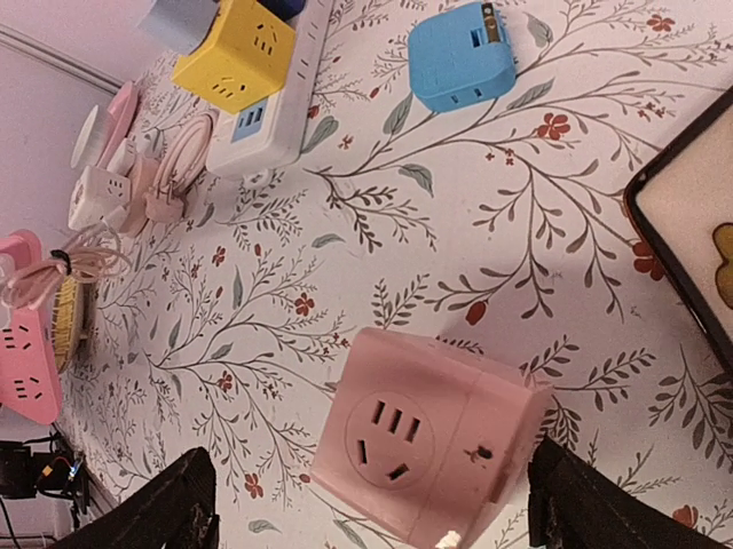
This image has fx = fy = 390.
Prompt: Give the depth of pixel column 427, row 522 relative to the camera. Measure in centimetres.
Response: 8.7 cm

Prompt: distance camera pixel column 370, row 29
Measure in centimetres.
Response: 24.9 cm

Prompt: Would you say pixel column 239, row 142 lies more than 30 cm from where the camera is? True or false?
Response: false

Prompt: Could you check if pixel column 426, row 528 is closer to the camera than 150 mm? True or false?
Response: true

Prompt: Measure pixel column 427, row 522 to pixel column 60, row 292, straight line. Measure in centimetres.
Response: 69.9 cm

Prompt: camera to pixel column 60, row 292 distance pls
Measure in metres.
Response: 0.525 m

